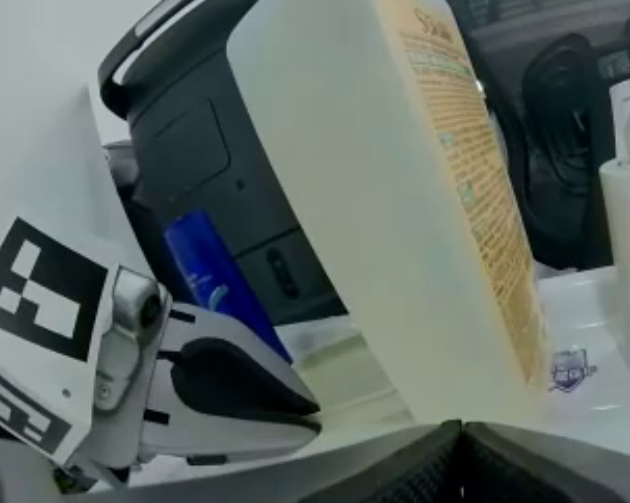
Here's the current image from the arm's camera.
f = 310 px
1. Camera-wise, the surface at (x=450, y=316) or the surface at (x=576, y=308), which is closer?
The surface at (x=450, y=316)
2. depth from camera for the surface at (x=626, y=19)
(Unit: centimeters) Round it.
23cm
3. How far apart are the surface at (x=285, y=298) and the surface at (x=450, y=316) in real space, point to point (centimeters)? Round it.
46cm
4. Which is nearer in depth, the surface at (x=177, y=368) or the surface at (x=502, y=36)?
The surface at (x=177, y=368)
